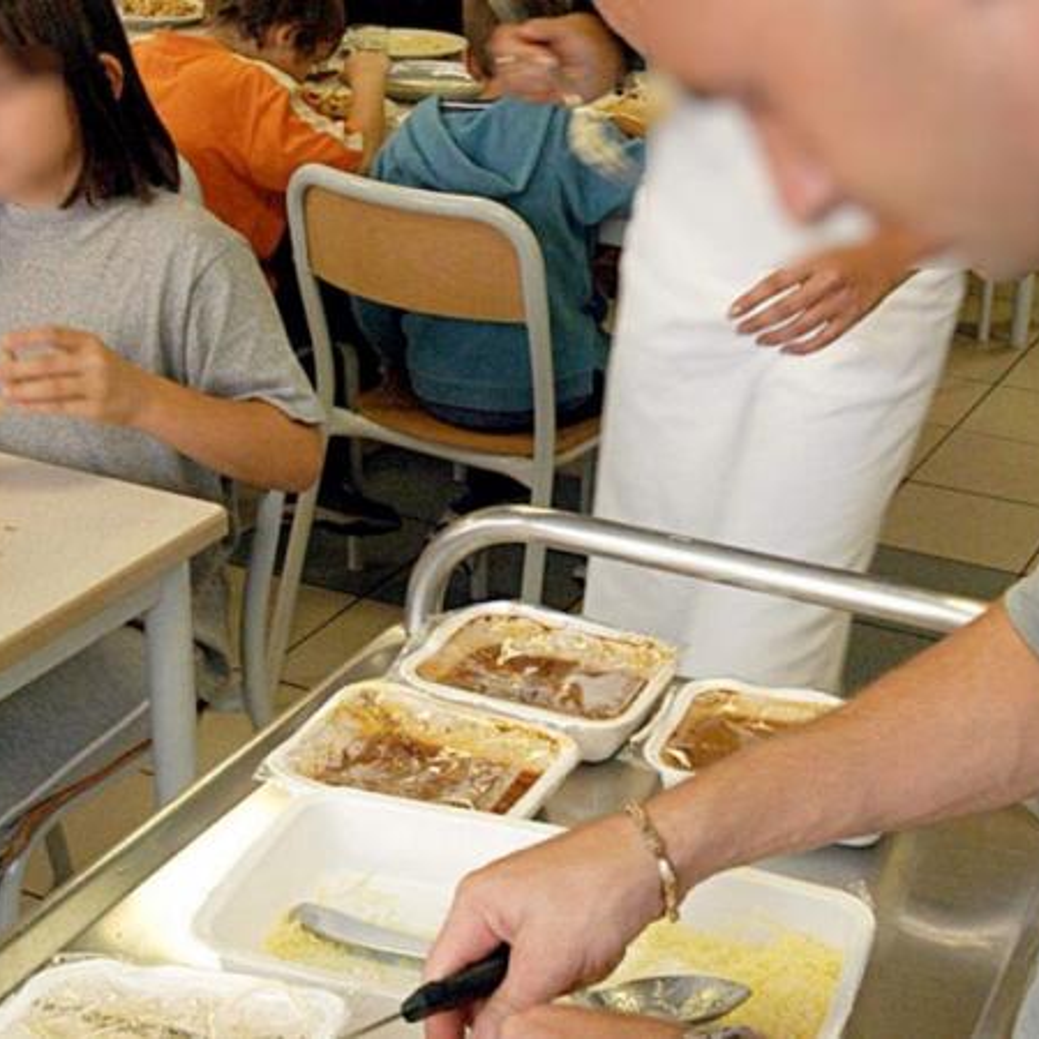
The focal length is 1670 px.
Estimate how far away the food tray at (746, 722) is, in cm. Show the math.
Edges: (662, 786), (843, 699)
Physical size ≈ 13.5 cm
Size in pixels = √((843 - 662)² + (786 - 699)²) = 201 px
Depth = focal length · physical size / size in pixels = 1670 · 13.5 / 201 = 112.2 cm
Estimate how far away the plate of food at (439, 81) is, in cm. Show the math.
Edges: (386, 83), (479, 83)
Physical size ≈ 17.9 cm
Size in pixels = 479 - 386 = 93 px
Depth = focal length · physical size / size in pixels = 1670 · 17.9 / 93 = 321.4 cm
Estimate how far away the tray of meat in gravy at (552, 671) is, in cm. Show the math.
Edges: (410, 634), (634, 733)
Physical size ≈ 17.1 cm
Size in pixels = √((634 - 410)² + (733 - 634)²) = 245 px
Depth = focal length · physical size / size in pixels = 1670 · 17.1 / 245 = 116.6 cm
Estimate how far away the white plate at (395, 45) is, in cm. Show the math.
Edges: (342, 39), (465, 47)
Physical size ≈ 26.4 cm
Size in pixels = √((465 - 342)² + (47 - 39)²) = 123 px
Depth = focal length · physical size / size in pixels = 1670 · 26.4 / 123 = 358.4 cm
